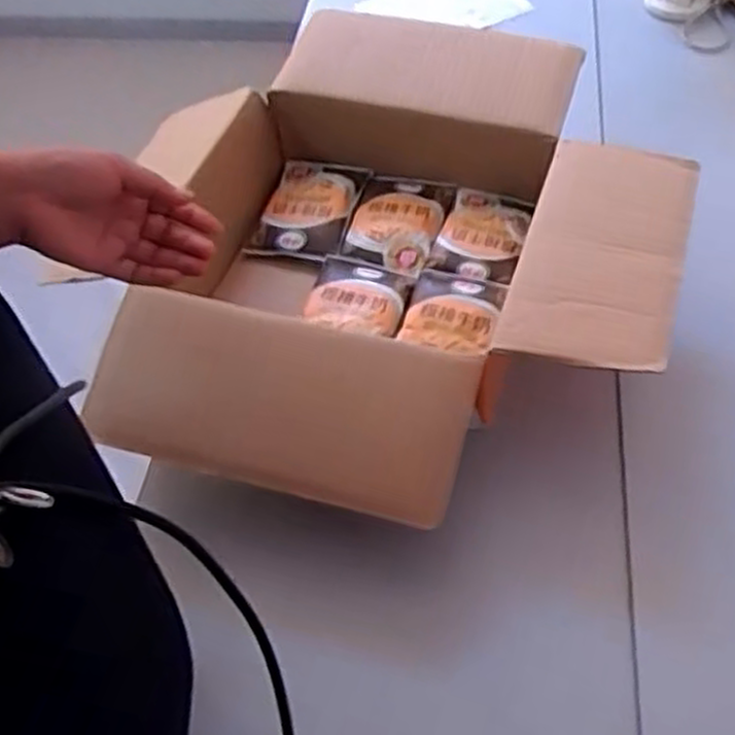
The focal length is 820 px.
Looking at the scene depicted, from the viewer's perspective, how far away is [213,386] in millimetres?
657

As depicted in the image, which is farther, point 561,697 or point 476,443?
point 476,443

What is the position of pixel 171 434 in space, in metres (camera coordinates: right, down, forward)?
(-0.150, 0.052, 0.651)

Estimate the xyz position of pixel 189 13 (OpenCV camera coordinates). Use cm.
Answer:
(-53.2, -106.9, 251.1)

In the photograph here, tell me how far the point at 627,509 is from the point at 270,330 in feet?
1.04

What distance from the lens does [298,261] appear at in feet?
2.74

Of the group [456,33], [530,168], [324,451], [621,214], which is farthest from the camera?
[456,33]

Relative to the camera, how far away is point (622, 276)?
2.102ft

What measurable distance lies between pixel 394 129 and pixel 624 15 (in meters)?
0.49

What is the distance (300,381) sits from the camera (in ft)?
2.10

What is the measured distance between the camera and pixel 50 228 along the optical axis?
543 millimetres

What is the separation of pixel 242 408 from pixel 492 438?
8.29 inches

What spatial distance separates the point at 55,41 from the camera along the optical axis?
2613mm

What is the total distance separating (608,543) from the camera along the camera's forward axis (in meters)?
0.62

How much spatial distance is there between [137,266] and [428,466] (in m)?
0.26

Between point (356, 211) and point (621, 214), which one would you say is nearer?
point (621, 214)

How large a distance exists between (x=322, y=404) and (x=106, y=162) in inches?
8.87

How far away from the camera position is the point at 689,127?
1006mm

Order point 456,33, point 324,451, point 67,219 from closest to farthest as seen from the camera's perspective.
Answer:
point 67,219 → point 324,451 → point 456,33

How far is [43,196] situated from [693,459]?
521mm

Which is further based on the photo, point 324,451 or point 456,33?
point 456,33

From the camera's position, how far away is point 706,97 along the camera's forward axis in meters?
1.01

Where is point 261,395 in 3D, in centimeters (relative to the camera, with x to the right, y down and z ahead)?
(-8.1, 2.2, 64.6)
